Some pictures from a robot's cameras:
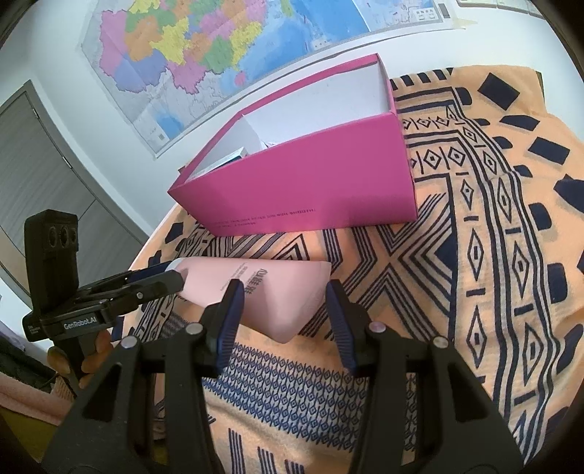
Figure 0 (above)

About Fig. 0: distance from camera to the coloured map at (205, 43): 33.2 centimeters
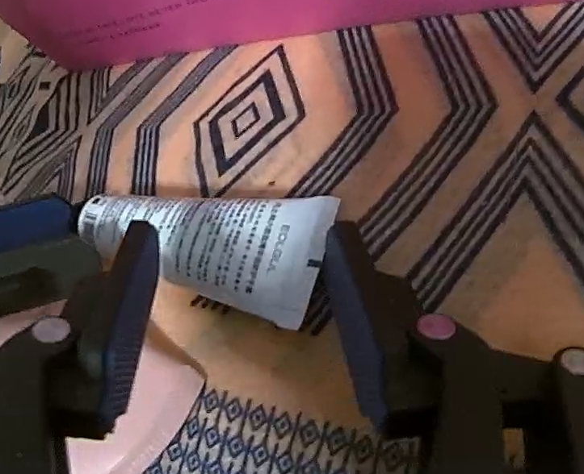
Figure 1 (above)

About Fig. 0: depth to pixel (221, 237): 33.4 centimeters
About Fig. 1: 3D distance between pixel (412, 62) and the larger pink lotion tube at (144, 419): 13.9 centimeters
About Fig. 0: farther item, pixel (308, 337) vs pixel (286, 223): pixel (286, 223)
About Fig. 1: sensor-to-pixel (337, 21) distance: 17.2 centimeters
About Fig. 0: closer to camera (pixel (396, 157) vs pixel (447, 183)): pixel (396, 157)
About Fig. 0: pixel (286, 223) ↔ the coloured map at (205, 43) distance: 43.1 centimeters
